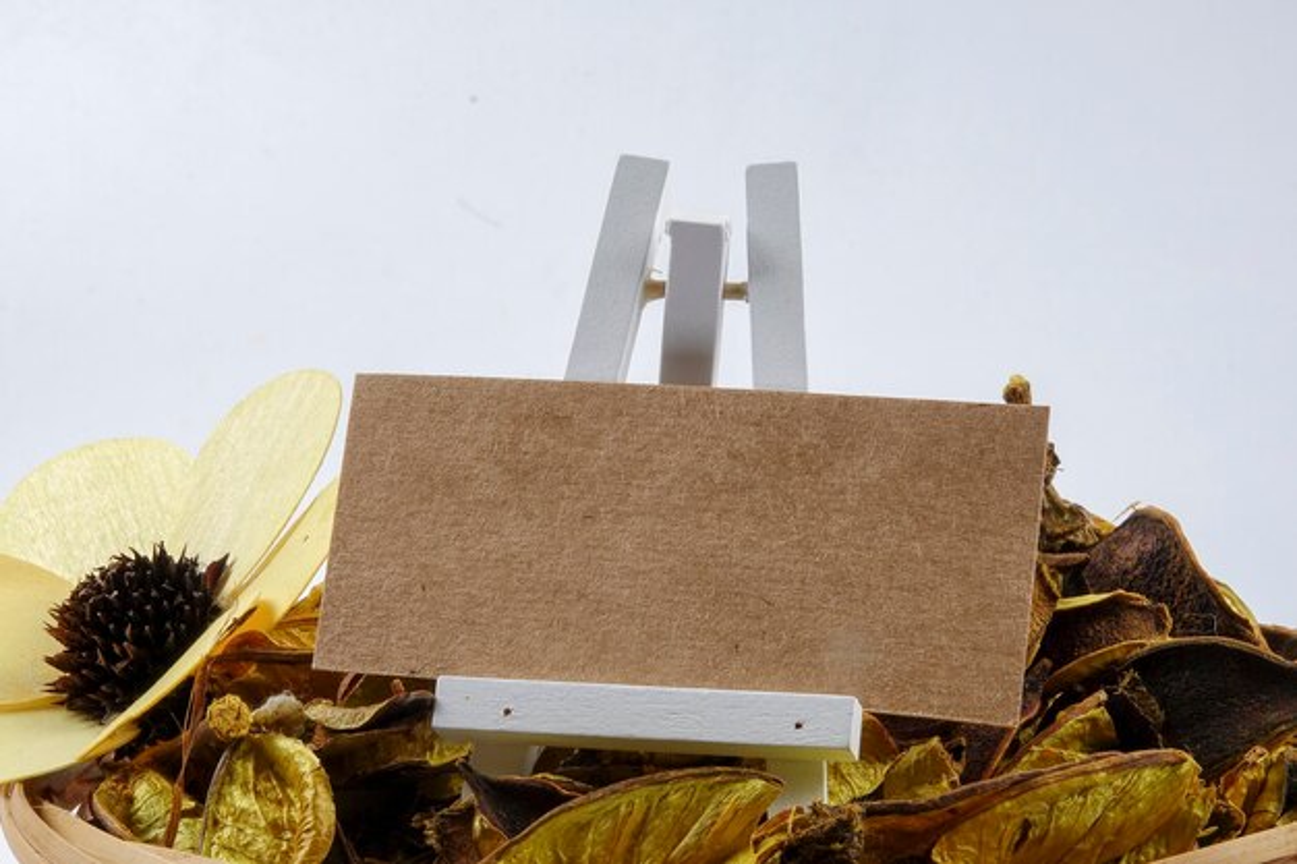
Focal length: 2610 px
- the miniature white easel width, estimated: 5.5 cm
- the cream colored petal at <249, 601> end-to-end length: 4.8 cm
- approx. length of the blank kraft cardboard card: 8.3 cm
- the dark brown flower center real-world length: 2.8 cm
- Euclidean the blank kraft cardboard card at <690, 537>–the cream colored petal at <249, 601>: 6.4 cm
